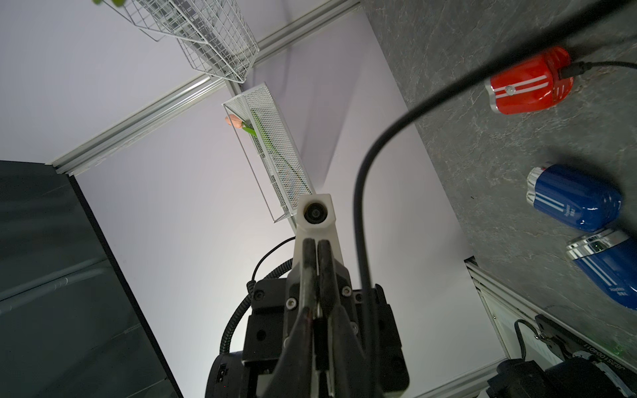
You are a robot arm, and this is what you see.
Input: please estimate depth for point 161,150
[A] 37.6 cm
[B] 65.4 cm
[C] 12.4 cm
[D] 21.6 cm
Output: [B]
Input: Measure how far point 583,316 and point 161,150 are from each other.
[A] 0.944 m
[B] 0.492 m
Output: [A]
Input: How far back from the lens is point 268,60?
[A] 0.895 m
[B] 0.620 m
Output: [B]
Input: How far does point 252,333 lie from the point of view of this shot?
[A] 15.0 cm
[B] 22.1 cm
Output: [A]
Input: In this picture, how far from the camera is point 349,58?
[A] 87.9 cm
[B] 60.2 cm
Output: [B]
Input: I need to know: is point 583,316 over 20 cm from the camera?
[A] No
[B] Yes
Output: [B]
